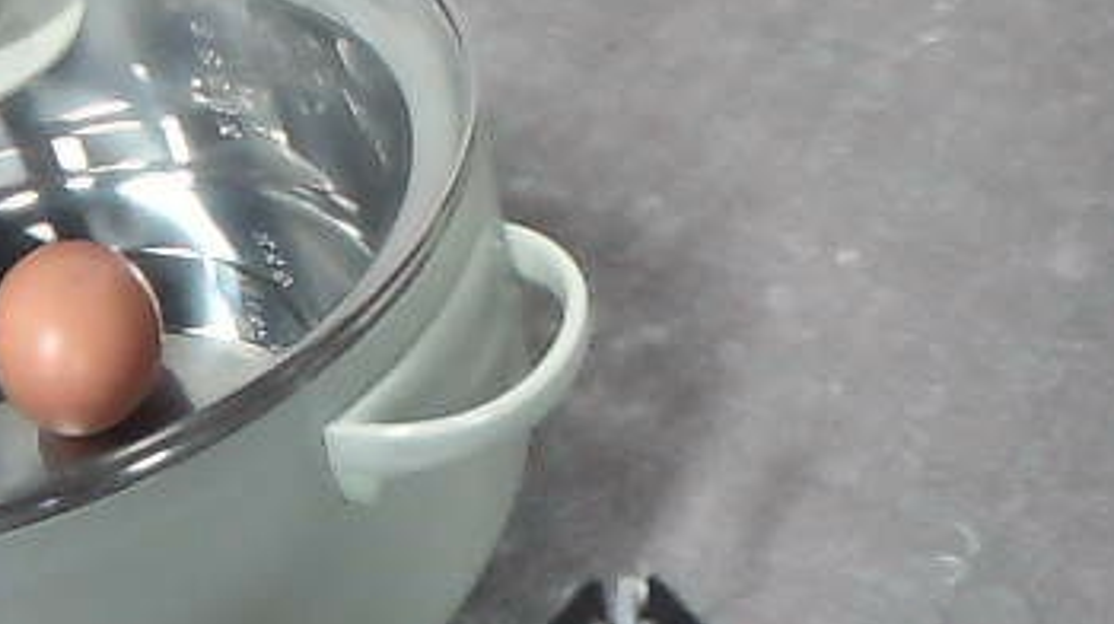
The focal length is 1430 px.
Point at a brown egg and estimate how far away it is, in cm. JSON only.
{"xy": [71, 310], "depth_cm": 36.6}
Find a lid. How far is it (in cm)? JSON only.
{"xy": [249, 119], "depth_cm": 41.4}
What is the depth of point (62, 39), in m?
0.315
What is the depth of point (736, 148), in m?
0.539
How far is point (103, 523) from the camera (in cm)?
26.8
